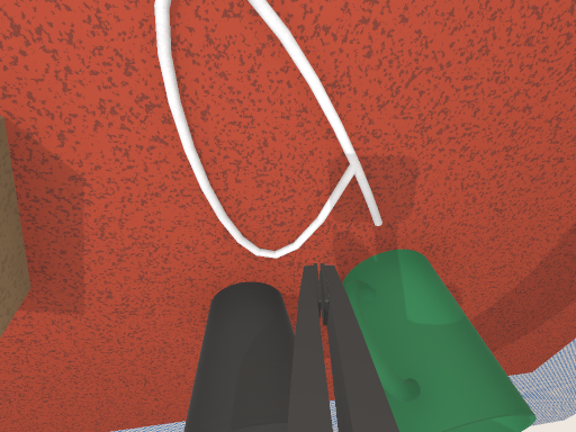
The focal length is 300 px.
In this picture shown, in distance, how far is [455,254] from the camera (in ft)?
0.813

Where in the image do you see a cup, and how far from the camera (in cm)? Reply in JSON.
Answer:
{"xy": [243, 363], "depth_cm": 17.3}

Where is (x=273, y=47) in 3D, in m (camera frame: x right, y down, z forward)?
(-0.006, -0.074, 0.133)

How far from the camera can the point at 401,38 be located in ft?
0.454

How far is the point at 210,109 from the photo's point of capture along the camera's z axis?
145 millimetres

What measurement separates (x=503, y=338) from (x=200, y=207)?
15.69 inches

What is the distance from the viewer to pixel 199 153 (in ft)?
0.520

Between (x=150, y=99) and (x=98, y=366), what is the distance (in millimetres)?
253

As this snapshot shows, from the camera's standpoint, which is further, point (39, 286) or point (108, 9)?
point (39, 286)

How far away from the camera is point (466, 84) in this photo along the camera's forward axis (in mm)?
157

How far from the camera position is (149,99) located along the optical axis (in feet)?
0.453

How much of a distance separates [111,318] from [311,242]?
16.4 centimetres

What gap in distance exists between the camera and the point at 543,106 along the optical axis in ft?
0.566

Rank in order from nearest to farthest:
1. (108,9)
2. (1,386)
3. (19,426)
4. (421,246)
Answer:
1. (108,9)
2. (421,246)
3. (1,386)
4. (19,426)

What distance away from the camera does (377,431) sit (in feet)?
0.198

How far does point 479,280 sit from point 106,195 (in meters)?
0.307

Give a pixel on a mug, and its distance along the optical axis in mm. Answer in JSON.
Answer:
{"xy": [430, 350], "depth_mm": 173}

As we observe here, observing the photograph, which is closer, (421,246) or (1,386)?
(421,246)

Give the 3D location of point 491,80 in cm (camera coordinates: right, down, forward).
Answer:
(10.6, -7.1, 15.8)
